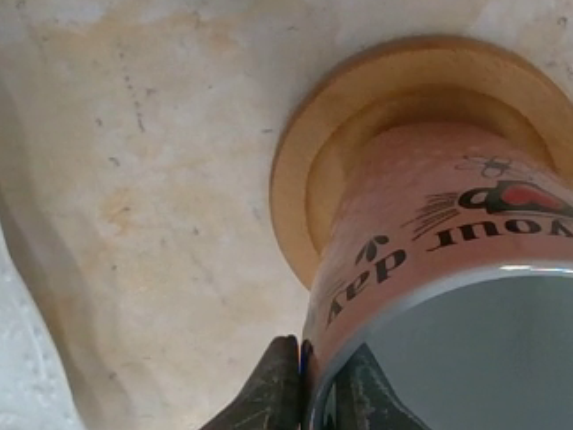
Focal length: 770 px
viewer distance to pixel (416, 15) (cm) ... 19.2
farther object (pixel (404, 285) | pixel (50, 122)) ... pixel (50, 122)
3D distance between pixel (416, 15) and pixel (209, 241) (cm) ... 8.8
